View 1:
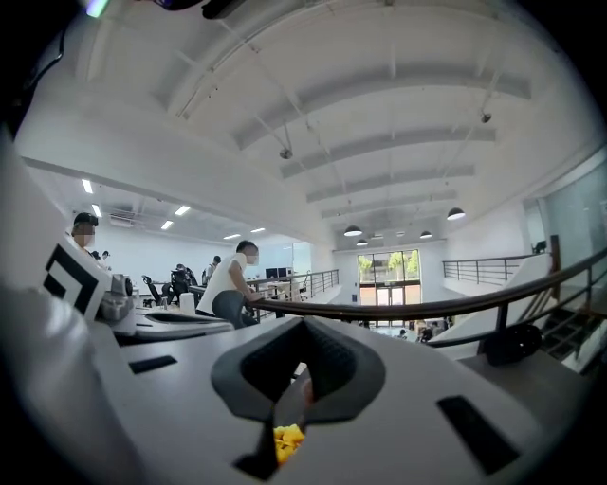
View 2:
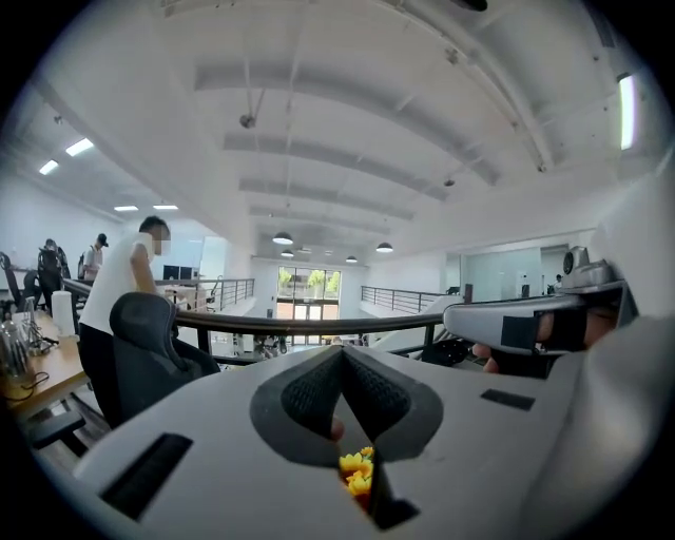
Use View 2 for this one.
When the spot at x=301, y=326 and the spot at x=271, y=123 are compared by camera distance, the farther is the spot at x=271, y=123.
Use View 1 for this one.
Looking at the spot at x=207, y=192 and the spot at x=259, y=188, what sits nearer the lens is the spot at x=207, y=192.
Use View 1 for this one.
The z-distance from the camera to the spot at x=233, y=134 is 2.10 m.
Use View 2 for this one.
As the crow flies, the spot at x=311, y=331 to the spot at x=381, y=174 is 3.71 m.
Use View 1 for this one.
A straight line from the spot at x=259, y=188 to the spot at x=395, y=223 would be 5.66 m long.
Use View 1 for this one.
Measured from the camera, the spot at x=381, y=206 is 4.78 m away.
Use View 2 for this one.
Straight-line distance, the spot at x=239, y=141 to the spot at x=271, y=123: 0.81 m.
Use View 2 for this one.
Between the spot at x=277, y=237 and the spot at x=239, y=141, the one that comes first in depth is the spot at x=239, y=141.
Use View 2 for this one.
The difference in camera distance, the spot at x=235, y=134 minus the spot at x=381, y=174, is -1.19 m.
